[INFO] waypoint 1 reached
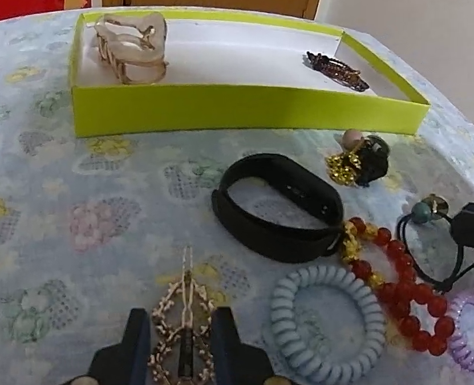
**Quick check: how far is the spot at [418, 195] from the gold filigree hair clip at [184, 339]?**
About 18.8 centimeters.

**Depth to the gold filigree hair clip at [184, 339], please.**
Depth: 12.0 centimeters.

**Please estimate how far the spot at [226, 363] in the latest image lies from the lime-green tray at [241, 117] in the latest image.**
About 16.2 centimeters.

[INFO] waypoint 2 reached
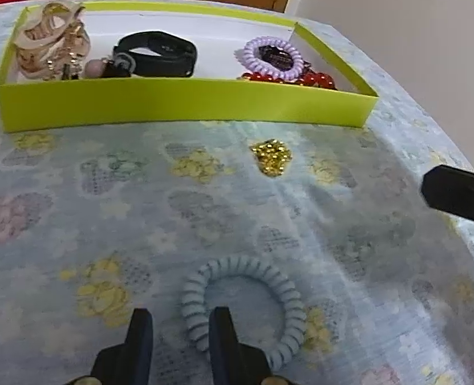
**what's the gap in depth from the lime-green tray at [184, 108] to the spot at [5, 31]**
My estimate is 5.0 centimeters.

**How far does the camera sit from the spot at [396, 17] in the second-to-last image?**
Looks like 114.5 centimeters.

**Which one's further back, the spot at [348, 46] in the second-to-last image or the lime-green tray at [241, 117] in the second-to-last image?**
the spot at [348, 46] in the second-to-last image

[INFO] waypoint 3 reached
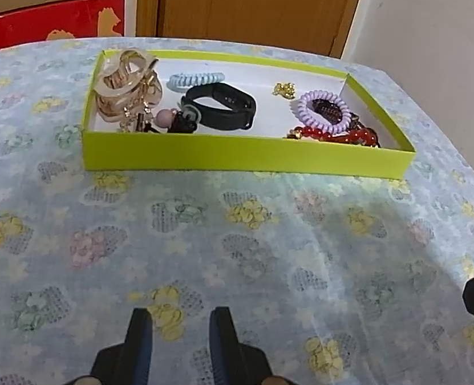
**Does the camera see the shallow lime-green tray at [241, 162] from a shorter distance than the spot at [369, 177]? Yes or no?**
Yes

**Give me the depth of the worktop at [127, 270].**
Looks like 18.2 centimeters.

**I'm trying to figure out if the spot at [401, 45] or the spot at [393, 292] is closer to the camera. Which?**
Pretty sure it's the spot at [393, 292].

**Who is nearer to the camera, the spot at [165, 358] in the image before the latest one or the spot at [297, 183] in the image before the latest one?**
Going with the spot at [165, 358] in the image before the latest one.

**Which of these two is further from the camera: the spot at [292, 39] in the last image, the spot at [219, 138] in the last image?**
That would be the spot at [292, 39] in the last image.

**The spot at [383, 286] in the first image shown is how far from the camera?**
Roughly 15.3 centimeters from the viewpoint.

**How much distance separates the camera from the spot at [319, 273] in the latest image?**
21.0 centimeters or so.

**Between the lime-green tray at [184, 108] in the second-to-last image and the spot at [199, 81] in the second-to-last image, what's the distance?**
Around 2.2 centimeters.

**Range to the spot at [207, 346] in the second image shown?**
Somewhere near 12.5 centimeters.

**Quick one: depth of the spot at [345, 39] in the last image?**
Maybe 140.0 centimeters.

